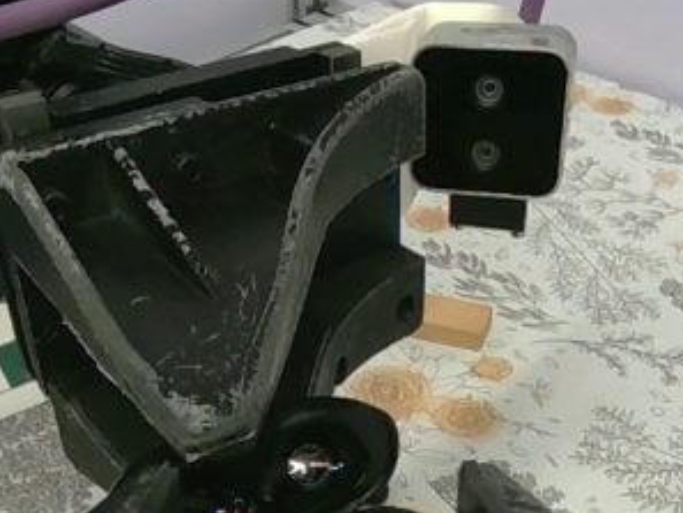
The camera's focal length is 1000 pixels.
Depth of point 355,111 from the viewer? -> 22.1 centimetres
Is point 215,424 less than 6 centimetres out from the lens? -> No
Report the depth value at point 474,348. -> 52.2 centimetres
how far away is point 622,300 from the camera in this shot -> 55.3 centimetres
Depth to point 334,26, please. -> 88.4 centimetres
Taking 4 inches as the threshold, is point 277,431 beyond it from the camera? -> Yes
